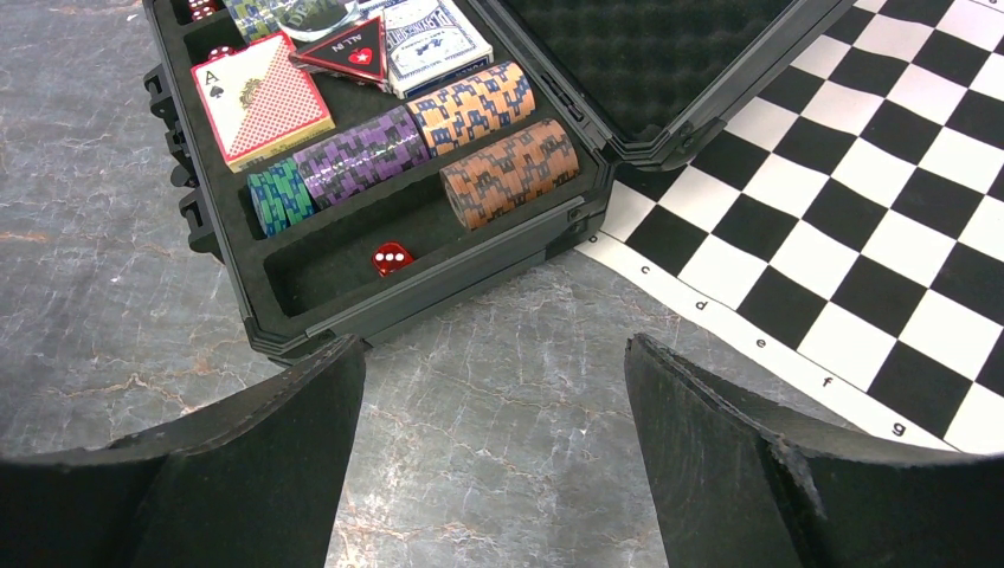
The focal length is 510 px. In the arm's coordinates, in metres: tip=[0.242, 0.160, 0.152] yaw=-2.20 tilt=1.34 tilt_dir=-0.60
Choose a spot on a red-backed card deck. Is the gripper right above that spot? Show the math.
Red-backed card deck: at (263, 101)
Spot straight below the gripper: (532, 429)
Error right in the picture ~ -0.150 m
Error up in the picture ~ 0.184 m
Picture right, in the arm's axes = (cos(yaw), sin(yaw)) = (cos(-2.20), sin(-2.20)) = (-0.589, -0.808)
Picture up, in the arm's axes = (-sin(yaw), cos(yaw)) = (0.808, -0.589)
Move = error right * picture right + error up * picture up = -0.150 * (-0.589, -0.808) + 0.184 * (0.808, -0.589) = (0.237, 0.013) m
New position = tip + move = (0.242, 0.160) + (0.237, 0.013) = (0.479, 0.173) m
Length of the move = sqrt(0.237**2 + 0.013**2) = 0.237 m
Lined up (within 0.02 m)? 0.237 >= 0.02, so no
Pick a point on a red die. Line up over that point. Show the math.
Red die: at (392, 257)
Spot straight below the gripper: (532, 429)
Error right in the picture ~ -0.066 m
Error up in the picture ~ 0.081 m
Picture right, in the arm's axes = (cos(yaw), sin(yaw)) = (cos(-2.20), sin(-2.20)) = (-0.589, -0.808)
Picture up, in the arm's axes = (-sin(yaw), cos(yaw)) = (0.808, -0.589)
Move = error right * picture right + error up * picture up = -0.066 * (-0.589, -0.808) + 0.081 * (0.808, -0.589) = (0.104, 0.006) m
New position = tip + move = (0.242, 0.160) + (0.104, 0.006) = (0.346, 0.166) m
Length of the move = sqrt(0.104**2 + 0.006**2) = 0.104 m
Lined up before the move (within 0.02 m)? 0.104 >= 0.02, so no
